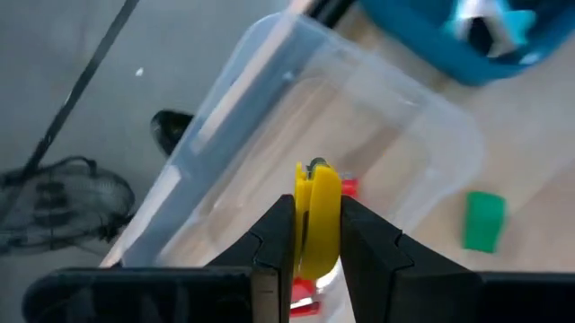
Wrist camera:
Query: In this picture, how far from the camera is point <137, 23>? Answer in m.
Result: ~1.430 metres
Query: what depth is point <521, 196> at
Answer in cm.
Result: ~18.8 centimetres
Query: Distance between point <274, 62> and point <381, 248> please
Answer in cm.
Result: ~18.7 centimetres
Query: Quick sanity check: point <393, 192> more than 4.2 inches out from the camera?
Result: yes
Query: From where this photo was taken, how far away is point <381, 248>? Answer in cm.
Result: ~6.7 centimetres
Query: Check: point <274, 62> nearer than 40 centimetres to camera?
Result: yes
